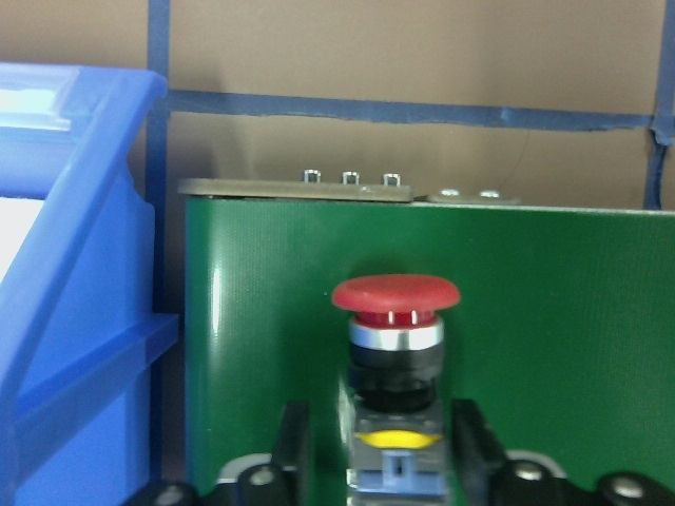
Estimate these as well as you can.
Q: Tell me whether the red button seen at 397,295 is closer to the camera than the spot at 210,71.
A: Yep
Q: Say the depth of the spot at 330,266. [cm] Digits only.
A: 16.8
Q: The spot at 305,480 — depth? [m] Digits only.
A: 0.127
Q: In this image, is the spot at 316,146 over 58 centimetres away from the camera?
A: Nope
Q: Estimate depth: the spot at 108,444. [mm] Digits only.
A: 189
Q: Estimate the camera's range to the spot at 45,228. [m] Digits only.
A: 0.131
